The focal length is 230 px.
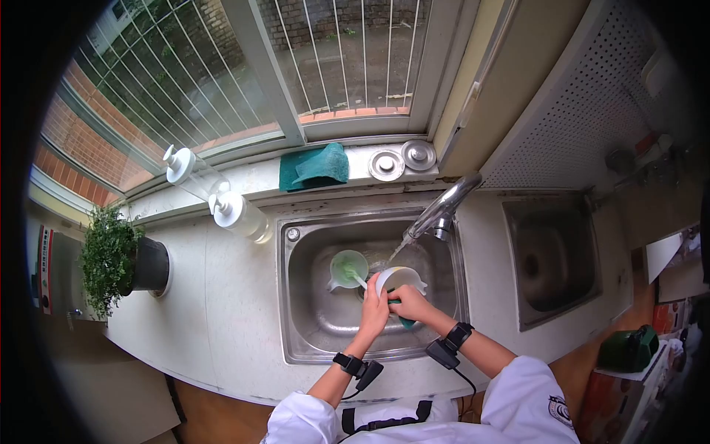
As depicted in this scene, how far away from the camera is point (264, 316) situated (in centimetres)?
53.5

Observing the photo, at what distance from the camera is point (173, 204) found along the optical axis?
51.6 centimetres

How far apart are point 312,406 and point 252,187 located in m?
0.507

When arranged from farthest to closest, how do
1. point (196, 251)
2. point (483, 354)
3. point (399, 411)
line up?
point (196, 251) → point (399, 411) → point (483, 354)

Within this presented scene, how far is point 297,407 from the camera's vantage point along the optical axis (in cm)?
27.6

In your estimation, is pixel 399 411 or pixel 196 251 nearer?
pixel 399 411

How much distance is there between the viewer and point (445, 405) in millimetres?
431

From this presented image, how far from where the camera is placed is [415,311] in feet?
1.453

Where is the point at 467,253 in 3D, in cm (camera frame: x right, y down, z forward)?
(25.5, 6.1, 58.0)

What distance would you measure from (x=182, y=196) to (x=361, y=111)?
62.2 centimetres

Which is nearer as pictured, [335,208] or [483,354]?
[483,354]

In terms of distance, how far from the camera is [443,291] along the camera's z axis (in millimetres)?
671

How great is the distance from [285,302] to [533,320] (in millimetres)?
722

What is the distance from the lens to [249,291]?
21.96 inches

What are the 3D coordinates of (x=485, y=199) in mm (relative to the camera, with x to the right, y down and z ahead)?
(337, -95, 619)

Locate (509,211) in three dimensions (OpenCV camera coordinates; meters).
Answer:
(0.421, -0.061, 0.613)

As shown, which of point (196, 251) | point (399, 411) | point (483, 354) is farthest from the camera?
point (196, 251)

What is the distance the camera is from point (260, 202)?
588mm

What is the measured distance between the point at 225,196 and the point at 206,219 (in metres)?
0.277

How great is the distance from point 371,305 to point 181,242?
0.706 meters

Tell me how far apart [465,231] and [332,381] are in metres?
0.494

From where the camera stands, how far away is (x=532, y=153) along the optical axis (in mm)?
386
